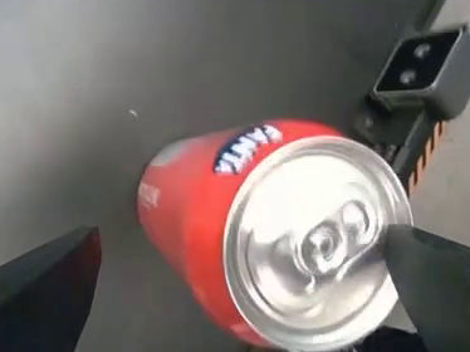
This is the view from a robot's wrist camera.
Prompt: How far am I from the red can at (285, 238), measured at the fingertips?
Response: ~14 millimeters

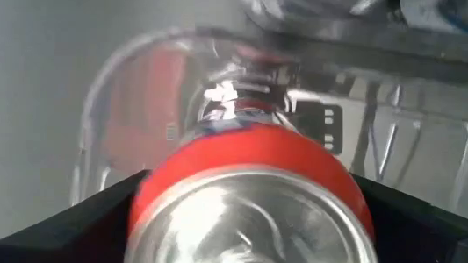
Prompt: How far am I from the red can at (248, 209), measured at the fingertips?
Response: ~48 millimeters

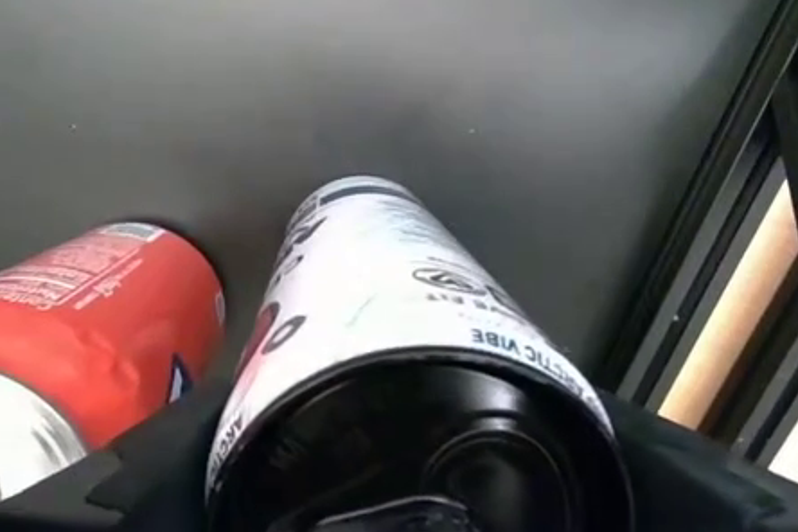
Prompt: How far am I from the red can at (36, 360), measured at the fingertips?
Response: ~68 millimeters

